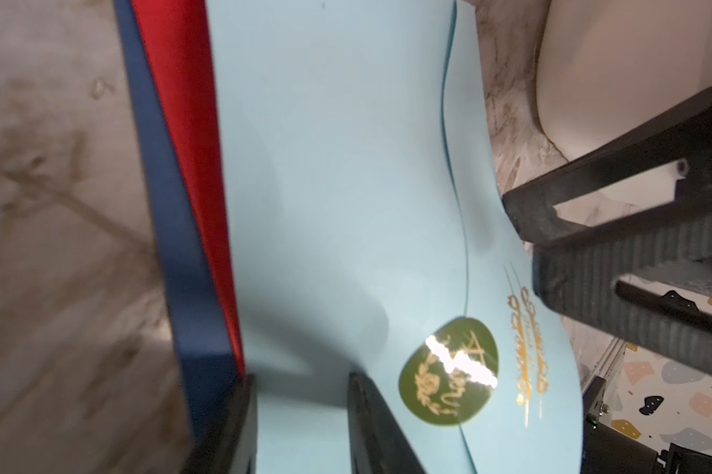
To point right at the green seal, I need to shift 3.8 cm to the right and 0.6 cm up.
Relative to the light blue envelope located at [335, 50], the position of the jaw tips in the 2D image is lower.
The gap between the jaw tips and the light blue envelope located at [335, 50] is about 8.3 cm.
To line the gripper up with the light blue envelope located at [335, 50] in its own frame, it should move 0.8 cm to the right and 7.7 cm up.
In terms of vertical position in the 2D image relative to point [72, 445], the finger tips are further up.
